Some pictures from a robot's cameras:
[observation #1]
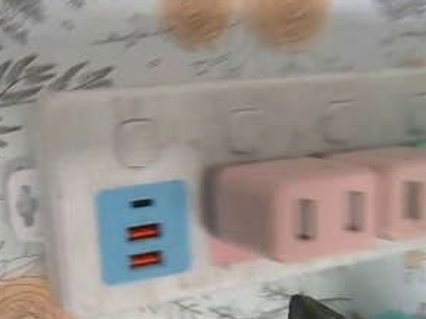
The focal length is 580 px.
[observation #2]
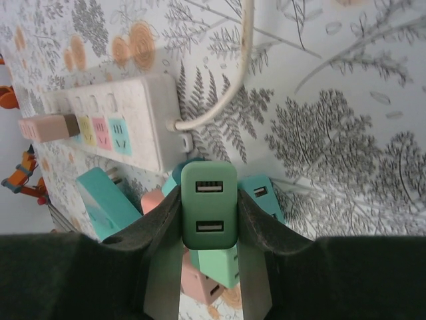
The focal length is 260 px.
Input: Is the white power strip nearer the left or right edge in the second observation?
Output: left
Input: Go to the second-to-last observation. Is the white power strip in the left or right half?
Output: left
